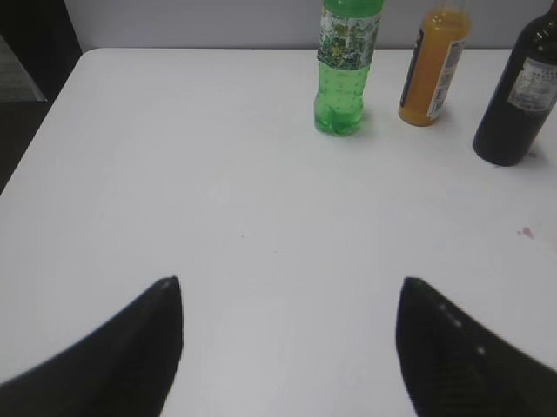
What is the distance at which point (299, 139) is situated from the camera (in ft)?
1.73

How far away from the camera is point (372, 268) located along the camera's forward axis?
15.69 inches

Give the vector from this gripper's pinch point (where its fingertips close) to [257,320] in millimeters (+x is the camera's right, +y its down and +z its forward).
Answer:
(-22, 73, 244)

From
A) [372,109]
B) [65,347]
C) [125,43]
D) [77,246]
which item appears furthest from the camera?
[125,43]

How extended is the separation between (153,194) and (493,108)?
1.239 ft

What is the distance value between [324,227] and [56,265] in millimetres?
258

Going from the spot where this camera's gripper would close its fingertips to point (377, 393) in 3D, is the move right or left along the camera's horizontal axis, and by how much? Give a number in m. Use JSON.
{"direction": "right", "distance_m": 0.070}

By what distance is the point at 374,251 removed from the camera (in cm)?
41.2

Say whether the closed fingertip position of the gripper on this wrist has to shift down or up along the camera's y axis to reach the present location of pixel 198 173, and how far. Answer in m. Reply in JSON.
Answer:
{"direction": "up", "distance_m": 0.058}

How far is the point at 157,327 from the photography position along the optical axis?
3.88 inches

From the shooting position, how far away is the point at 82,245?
41.8 cm

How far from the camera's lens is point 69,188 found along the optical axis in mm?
470

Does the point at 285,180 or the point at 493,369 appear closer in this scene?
the point at 493,369

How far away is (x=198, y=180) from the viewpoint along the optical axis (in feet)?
1.57

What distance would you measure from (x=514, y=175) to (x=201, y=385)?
0.40m

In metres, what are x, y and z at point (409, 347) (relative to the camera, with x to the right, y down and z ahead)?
(0.033, 0.039, 0.109)

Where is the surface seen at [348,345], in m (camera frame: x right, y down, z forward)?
(0.055, 0.122, 0.349)

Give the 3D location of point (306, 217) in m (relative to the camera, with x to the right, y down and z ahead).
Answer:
(0.027, 0.023, 0.442)

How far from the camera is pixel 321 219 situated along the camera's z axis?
0.44m

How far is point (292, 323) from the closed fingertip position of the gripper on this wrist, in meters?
0.25

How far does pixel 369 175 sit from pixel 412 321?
0.39 m

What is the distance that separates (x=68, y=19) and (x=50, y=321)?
48.4 centimetres

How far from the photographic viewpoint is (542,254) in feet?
1.34

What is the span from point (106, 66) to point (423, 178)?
480 mm

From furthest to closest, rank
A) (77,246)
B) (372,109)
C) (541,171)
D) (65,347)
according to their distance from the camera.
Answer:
(372,109), (541,171), (77,246), (65,347)

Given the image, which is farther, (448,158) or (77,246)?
(448,158)

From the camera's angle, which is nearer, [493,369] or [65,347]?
[493,369]
